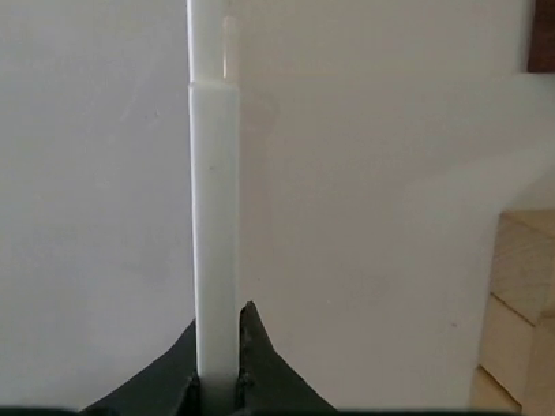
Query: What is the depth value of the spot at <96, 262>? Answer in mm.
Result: 398 millimetres
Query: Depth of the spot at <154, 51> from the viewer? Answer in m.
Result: 0.316 metres
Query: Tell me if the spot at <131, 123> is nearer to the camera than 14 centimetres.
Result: nope
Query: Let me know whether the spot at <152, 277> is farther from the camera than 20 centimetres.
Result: yep
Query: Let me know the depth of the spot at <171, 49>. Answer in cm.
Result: 32.1 centimetres
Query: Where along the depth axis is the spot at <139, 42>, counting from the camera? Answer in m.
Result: 0.309 metres
